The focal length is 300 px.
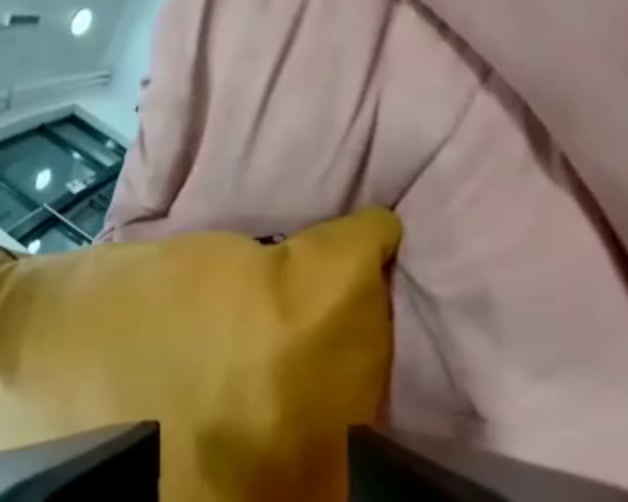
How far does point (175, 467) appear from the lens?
96mm

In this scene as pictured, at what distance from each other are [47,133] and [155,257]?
236.45 inches

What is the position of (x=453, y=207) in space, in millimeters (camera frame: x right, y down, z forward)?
(67, -22, 146)

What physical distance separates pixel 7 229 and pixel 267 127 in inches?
169.37

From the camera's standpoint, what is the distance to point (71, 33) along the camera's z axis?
10.996ft

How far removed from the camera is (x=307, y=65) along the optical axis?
14.8 cm

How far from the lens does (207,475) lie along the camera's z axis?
9.7 centimetres

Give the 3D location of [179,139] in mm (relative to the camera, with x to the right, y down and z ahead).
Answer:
(-89, -79, 187)

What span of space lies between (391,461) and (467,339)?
96 mm

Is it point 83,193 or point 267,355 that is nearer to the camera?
point 267,355

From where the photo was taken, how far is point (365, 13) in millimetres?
133

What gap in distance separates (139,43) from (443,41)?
21.376 feet

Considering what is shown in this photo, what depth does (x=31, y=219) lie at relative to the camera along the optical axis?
2.772 meters

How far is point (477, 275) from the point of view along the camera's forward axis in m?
0.140

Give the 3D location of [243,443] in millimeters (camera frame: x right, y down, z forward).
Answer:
(-26, 77, 104)

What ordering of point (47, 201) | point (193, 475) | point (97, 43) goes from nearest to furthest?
point (193, 475) → point (47, 201) → point (97, 43)

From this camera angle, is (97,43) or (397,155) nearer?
(397,155)

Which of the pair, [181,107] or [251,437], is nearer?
[251,437]

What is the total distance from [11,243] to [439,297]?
13.308ft

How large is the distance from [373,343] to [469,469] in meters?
0.089

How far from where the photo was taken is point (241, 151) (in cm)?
17.5

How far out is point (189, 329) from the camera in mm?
122

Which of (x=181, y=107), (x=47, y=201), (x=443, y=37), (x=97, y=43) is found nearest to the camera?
(x=443, y=37)
